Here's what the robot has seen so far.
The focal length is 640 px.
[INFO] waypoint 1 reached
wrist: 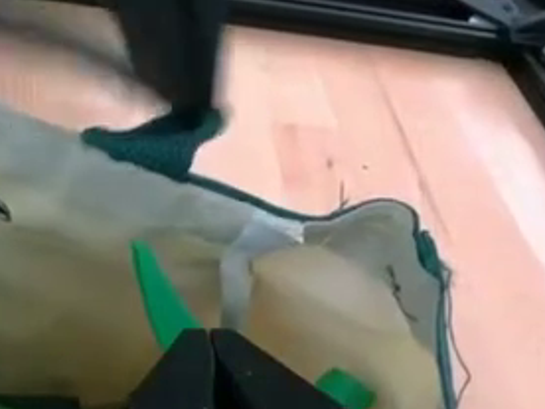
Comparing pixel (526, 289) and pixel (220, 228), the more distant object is pixel (526, 289).
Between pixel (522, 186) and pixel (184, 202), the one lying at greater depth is pixel (522, 186).
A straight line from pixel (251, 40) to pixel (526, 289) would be 24.6 centimeters long.
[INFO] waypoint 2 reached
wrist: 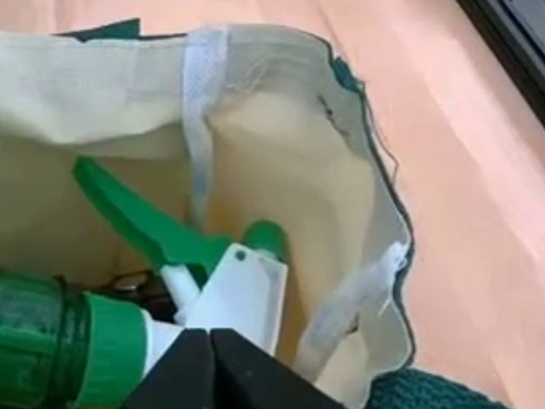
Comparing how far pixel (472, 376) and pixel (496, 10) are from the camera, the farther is pixel (496, 10).
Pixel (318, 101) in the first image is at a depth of 44.4 centimeters.
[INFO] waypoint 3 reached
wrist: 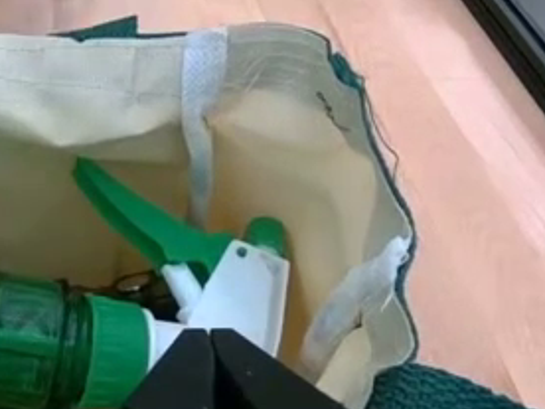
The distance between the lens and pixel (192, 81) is 18.1 centimeters.
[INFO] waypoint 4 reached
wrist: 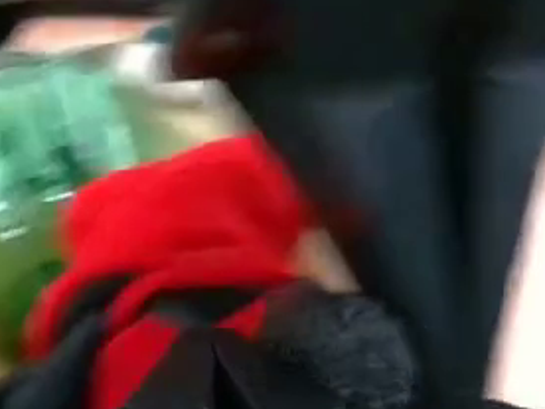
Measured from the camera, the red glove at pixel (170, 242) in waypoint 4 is 11.4 centimeters away.
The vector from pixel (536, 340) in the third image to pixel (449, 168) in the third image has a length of 10.9 centimeters.
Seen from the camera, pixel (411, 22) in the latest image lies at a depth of 9.3 centimeters.
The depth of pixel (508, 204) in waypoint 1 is 42.0 centimeters.
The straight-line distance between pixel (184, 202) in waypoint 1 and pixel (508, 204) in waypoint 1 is 31.3 centimeters.
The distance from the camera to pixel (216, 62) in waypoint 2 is 18.1 centimeters.
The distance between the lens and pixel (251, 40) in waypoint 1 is 47.7 centimeters.
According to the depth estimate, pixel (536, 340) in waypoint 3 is 32.1 centimeters from the camera.
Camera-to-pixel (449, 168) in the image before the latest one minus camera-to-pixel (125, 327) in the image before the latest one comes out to 22.7 centimeters.
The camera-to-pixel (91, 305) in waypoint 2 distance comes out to 16.3 centimeters.
